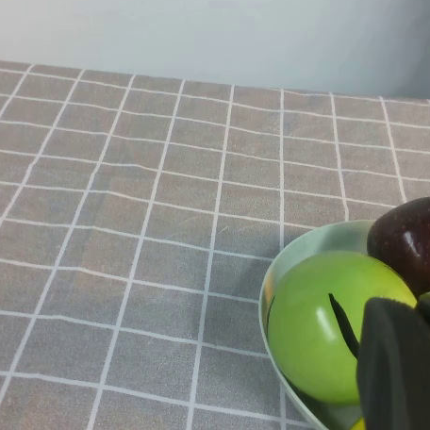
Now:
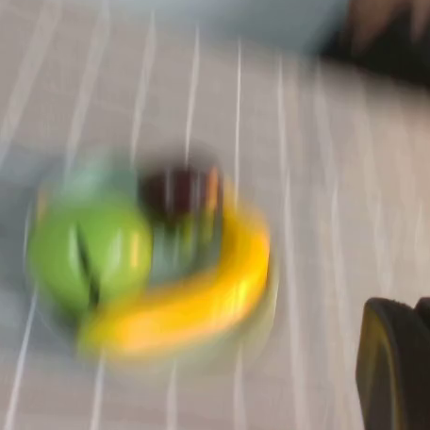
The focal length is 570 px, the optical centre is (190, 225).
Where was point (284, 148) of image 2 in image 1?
out of view
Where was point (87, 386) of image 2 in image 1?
out of view
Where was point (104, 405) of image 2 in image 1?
out of view
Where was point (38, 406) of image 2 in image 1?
out of view
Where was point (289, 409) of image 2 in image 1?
out of view
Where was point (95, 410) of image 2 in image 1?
out of view
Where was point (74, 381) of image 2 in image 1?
out of view
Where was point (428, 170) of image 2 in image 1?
out of view
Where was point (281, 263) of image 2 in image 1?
out of view
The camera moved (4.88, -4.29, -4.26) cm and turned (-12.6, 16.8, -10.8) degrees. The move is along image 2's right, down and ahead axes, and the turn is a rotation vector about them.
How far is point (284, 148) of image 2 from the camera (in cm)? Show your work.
Same point in image 1: out of view, so can't triangulate
Depth by eye ≈ 59.1 cm
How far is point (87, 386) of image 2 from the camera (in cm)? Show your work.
Same point in image 1: out of view, so can't triangulate
Depth by eye ≈ 35.7 cm
